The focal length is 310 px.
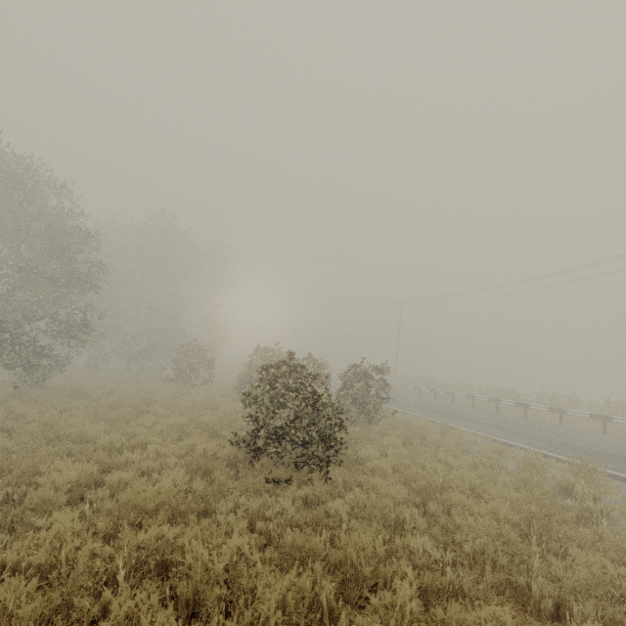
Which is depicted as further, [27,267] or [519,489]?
[27,267]

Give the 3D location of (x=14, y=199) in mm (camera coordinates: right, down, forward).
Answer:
(-13955, -5322, 14617)

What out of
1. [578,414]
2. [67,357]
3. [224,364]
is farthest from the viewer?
[224,364]

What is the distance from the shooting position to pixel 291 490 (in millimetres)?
5992

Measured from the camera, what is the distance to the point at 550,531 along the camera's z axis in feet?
16.3

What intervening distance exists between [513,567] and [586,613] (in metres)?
0.80

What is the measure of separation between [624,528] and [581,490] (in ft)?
2.86

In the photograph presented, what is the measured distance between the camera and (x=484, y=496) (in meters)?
6.18

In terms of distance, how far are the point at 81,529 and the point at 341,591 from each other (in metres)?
3.80

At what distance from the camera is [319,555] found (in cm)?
434

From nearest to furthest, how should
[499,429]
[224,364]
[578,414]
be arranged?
1. [499,429]
2. [578,414]
3. [224,364]

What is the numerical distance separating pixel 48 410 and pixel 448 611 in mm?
13663

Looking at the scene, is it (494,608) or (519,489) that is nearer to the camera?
(494,608)

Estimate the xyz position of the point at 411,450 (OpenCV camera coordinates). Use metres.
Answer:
(2.93, 4.10, 9.34)

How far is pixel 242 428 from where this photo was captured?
33.6 feet

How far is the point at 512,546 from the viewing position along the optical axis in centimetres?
438

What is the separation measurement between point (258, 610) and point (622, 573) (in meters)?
5.04

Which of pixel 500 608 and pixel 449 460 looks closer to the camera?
pixel 500 608

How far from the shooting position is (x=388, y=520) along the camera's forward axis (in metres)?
5.04

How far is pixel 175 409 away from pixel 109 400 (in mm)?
3124

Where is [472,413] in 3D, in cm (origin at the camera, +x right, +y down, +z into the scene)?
(944, 592, 1848)

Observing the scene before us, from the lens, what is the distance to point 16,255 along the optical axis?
50.0 feet
